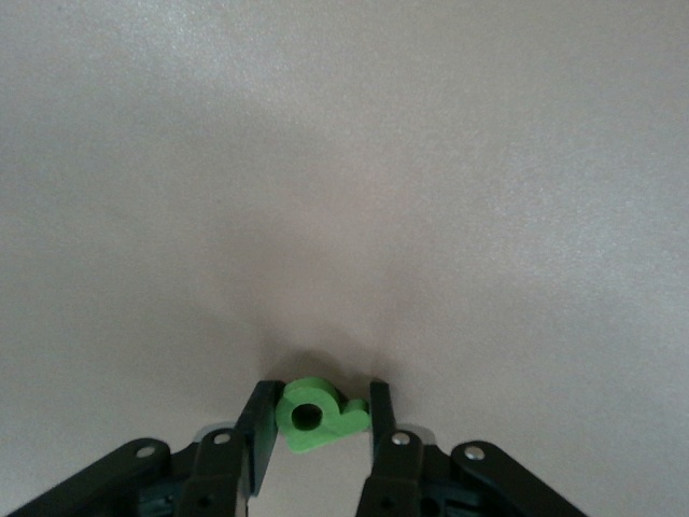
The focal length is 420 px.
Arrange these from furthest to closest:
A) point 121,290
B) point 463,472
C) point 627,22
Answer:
point 121,290, point 627,22, point 463,472

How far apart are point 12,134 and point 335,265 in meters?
0.121

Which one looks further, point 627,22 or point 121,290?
point 121,290

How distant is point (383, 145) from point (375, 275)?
0.044 meters

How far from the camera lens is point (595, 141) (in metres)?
0.136

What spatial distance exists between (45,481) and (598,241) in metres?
0.230

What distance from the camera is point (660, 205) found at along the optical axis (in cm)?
13.9

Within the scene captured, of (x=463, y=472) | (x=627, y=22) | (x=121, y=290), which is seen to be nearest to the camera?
(x=463, y=472)

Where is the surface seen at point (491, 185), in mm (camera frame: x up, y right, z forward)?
(26, 48, 140)

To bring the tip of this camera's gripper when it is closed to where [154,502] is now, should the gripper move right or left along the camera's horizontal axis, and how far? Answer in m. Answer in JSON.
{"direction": "left", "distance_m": 0.039}

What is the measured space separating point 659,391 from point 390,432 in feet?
0.344

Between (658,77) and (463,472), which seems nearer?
(463,472)

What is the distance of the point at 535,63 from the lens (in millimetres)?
132

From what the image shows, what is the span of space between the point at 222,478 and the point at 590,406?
0.432 feet

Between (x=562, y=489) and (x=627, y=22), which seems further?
(x=562, y=489)

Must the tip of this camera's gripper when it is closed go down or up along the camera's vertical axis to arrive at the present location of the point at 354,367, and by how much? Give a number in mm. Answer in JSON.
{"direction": "up", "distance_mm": 24}

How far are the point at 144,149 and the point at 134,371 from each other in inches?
3.23

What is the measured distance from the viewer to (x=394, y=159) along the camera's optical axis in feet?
0.458

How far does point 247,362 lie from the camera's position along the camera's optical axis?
0.155 m

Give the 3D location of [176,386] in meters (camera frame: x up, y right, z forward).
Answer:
(-0.047, -0.065, 0.157)

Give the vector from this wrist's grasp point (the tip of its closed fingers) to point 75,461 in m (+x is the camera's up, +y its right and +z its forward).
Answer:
(-0.017, -0.098, 0.001)

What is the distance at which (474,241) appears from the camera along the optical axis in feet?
0.470

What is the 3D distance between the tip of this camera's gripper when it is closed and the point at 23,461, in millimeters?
121

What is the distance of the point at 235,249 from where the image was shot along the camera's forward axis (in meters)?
0.147

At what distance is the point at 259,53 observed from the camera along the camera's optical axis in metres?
0.136

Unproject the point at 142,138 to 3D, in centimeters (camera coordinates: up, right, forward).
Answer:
(4.3, -7.0, 14.2)

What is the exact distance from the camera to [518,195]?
14.0cm
